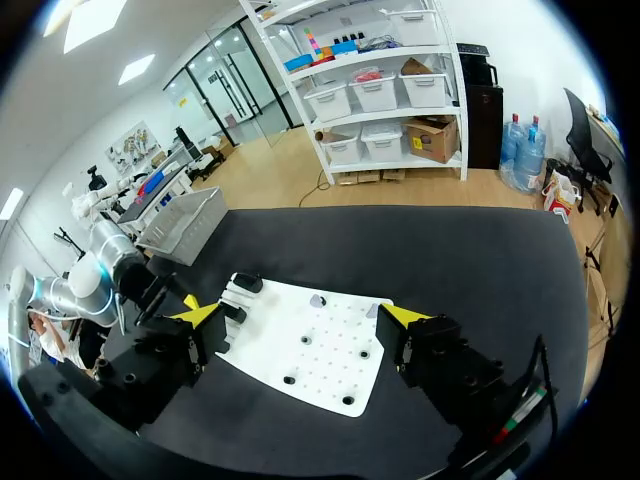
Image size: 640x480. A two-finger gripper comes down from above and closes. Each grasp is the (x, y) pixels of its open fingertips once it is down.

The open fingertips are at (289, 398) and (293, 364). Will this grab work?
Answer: Yes

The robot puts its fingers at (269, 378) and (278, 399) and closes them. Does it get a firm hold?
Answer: No

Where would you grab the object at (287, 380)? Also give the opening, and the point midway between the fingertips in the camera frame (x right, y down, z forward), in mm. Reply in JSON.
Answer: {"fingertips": [[288, 391], [293, 369]], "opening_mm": 32, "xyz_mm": [-21, 188, 222]}

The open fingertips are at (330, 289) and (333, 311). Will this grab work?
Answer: No

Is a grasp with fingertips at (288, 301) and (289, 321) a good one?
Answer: No

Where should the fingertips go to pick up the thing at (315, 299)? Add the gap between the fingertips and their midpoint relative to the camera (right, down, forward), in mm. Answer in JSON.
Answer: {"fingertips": [[300, 311], [338, 294]], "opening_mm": 58, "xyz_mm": [16, 97, 282]}

